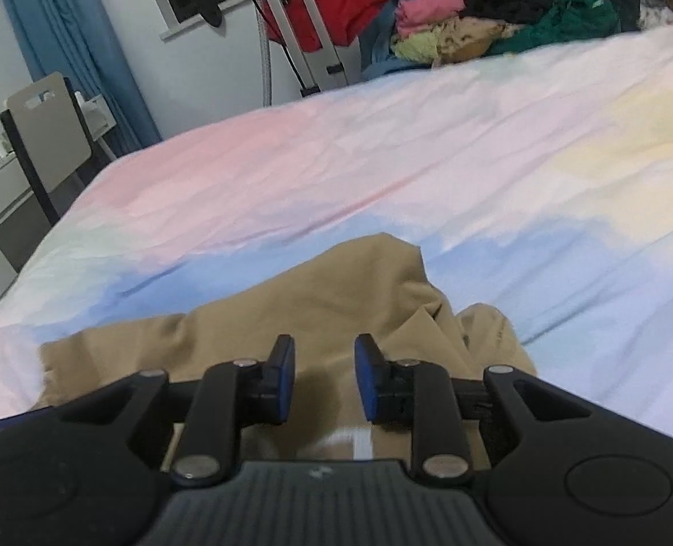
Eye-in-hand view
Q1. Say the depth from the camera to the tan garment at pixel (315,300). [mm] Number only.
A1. 177

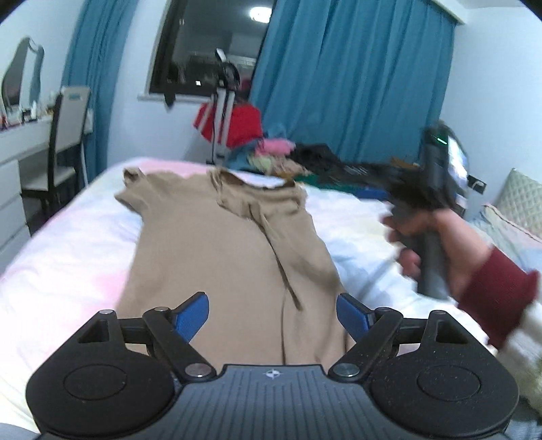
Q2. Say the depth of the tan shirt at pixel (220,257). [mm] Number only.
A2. 412

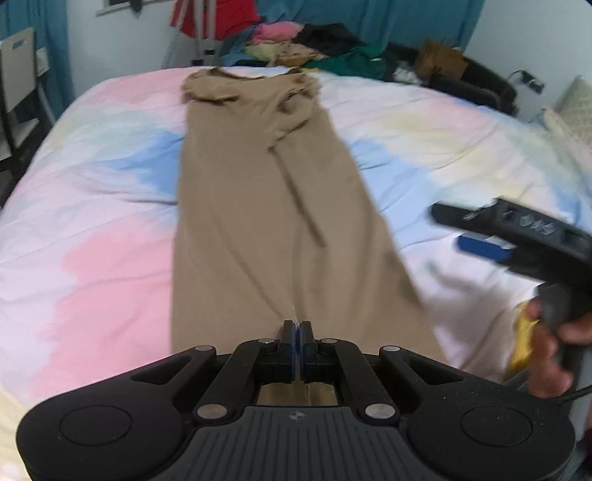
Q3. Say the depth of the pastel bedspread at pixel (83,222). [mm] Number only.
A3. 275

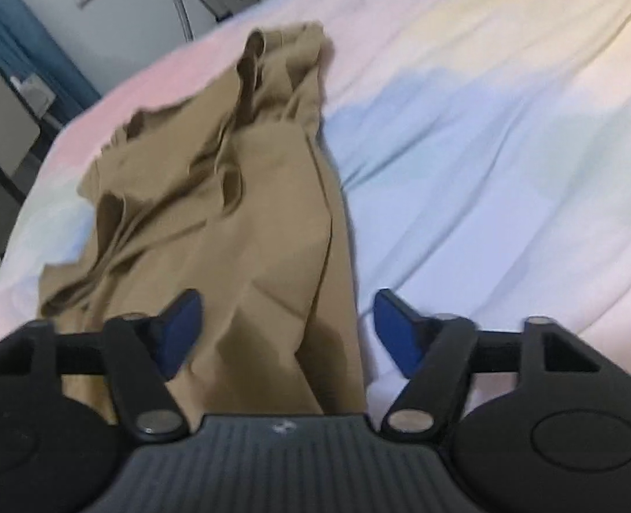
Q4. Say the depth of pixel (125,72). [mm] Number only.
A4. 1664

